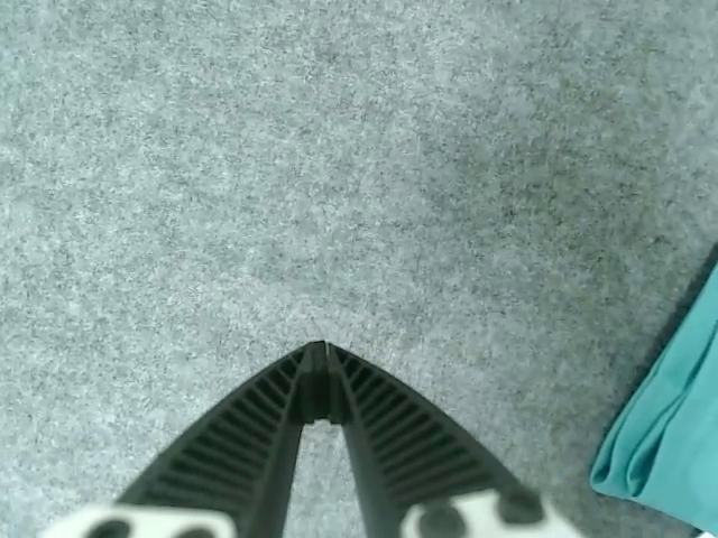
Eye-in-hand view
what is distance of the grey table at (338, 168) to the camera
(1) 13.9 centimetres
(2) 23.9 centimetres
Answer:
(2)
how far is it pixel (582, 18) to the grey table at (338, 168)
(1) 13.1 centimetres
(2) 8.7 centimetres
Answer:
(1)
Let me know the depth of pixel (412, 274).
(1) 24.0 centimetres
(2) 57.3 centimetres
(3) 15.6 centimetres
(4) 37.1 centimetres
Answer:
(1)
Guess how far pixel (582, 18) is from the lens.
(1) 23.3 centimetres
(2) 2.5 centimetres
(3) 11.1 centimetres
(4) 5.3 centimetres
Answer:
(1)
Please tell me the depth of pixel (407, 281) as seen from the camera.
(1) 24.0 centimetres
(2) 8.2 centimetres
(3) 41.2 centimetres
(4) 14.1 centimetres
Answer:
(1)
Range to pixel (691, 85)?
(1) 16.6 centimetres
(2) 23.4 centimetres
Answer:
(2)
